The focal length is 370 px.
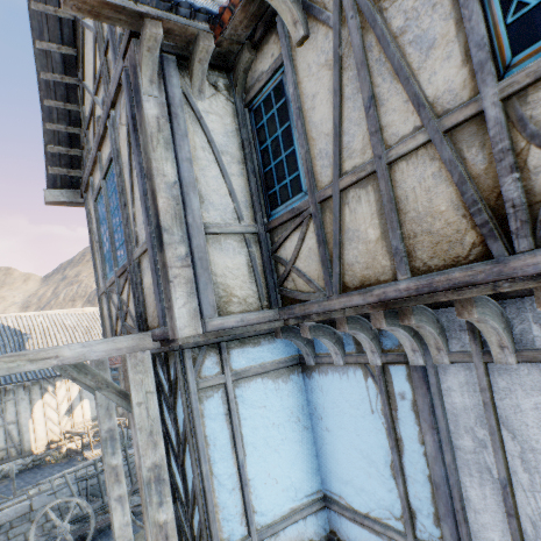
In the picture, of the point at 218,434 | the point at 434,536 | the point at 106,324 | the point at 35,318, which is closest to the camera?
the point at 434,536

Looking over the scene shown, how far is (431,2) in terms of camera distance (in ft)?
8.16

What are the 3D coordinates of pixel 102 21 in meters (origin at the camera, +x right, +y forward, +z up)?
(-1.52, 3.54, 2.24)

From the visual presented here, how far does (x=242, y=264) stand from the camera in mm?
3950

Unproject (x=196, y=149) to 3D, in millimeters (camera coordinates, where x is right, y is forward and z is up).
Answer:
(-773, 3949, 1235)

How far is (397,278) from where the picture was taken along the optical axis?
109 inches

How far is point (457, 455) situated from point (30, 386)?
1706cm

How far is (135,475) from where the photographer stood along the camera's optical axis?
1322cm

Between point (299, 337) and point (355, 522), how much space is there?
221 centimetres

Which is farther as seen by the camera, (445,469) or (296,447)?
(296,447)

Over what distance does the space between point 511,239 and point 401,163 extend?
0.92m

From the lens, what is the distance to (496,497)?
281 cm

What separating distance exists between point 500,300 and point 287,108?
8.39ft

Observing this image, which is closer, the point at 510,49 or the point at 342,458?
the point at 510,49

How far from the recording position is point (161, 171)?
3.71 m

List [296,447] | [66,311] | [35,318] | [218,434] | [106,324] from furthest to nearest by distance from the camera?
[66,311], [35,318], [106,324], [296,447], [218,434]

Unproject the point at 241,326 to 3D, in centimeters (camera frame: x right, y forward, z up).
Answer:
(-30, 373, -58)

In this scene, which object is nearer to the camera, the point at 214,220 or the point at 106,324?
the point at 214,220

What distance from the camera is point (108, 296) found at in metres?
5.95

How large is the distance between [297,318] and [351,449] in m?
1.64

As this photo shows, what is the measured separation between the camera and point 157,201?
362cm

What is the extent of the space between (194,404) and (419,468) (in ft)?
7.57

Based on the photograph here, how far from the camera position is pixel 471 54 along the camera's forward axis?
2.25 metres
